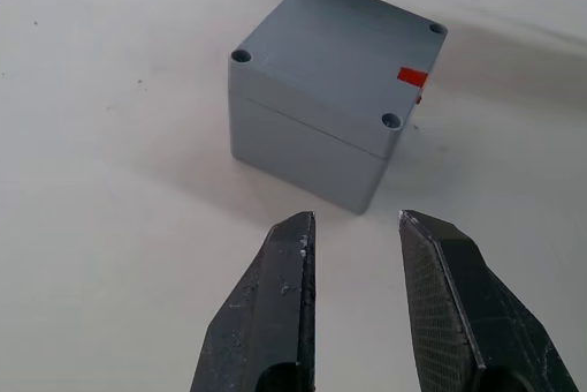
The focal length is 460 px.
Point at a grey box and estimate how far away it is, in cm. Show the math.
Pixel: (322, 104)
Edges: (239, 48), (406, 122)
Span in the image = √((406 - 239)² + (122 - 48)²) = 183 px
Real span ≈ 7.2 cm
Distance = focal length · real span / span in the image = 460 · 7.2 / 183 = 18.1 cm
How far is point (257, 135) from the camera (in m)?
0.200
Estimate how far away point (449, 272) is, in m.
0.071
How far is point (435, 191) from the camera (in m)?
0.231
